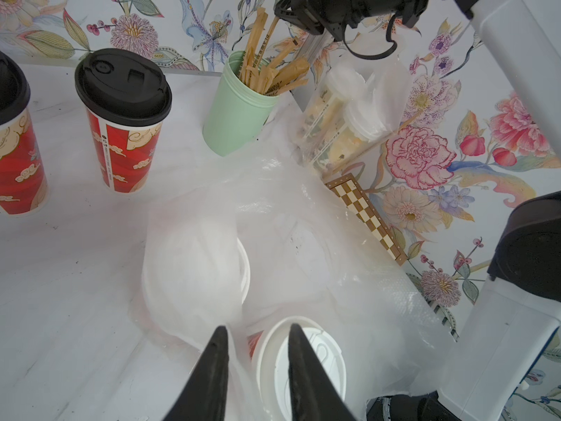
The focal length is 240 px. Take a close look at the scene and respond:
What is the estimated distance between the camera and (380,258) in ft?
1.868

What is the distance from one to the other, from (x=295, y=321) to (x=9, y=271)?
32.4 centimetres

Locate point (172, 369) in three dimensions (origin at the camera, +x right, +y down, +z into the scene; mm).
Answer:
(-137, 188, 291)

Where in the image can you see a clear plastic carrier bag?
(291, 226)

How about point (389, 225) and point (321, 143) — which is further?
point (389, 225)

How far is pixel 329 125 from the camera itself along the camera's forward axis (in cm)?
53.3

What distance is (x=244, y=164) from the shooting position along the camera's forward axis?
500 millimetres

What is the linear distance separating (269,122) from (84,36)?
15.75 inches

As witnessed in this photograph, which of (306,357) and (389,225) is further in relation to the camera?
(389,225)

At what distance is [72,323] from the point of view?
0.256 metres

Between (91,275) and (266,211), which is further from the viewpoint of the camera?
(266,211)

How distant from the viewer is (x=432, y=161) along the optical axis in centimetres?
58.4

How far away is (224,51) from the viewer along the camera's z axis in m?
0.583

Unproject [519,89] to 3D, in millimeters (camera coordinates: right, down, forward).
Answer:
(198, -95, 213)

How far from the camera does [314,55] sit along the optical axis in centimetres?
71.0

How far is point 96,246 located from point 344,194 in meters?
0.506

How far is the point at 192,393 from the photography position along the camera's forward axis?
0.204ft

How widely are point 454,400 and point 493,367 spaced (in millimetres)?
75
